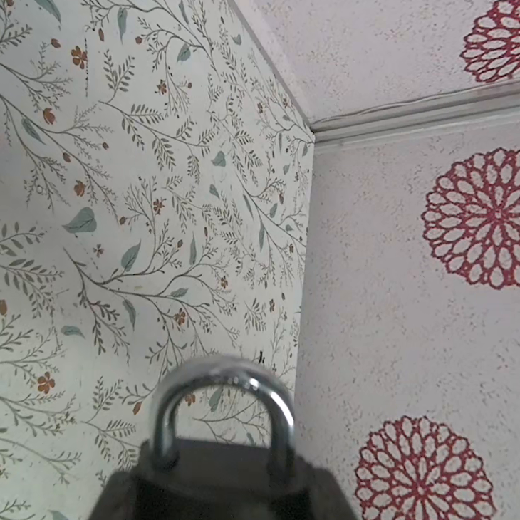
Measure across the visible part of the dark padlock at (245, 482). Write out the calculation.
Physical size: about 3.0 cm
Edges: (136, 473), (306, 487)
Size in the image = sqrt((306 - 136)^2 + (487 - 473)^2) = 171 px
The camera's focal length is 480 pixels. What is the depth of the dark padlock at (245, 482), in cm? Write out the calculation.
Depth = focal length * physical size / size in the image = 480 * 3.0 / 171 = 8.4 cm
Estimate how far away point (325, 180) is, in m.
0.87
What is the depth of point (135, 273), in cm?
42.9
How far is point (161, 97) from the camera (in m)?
0.48
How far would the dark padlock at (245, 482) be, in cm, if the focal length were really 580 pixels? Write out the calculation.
Depth = focal length * physical size / size in the image = 580 * 3.0 / 171 = 10.2 cm
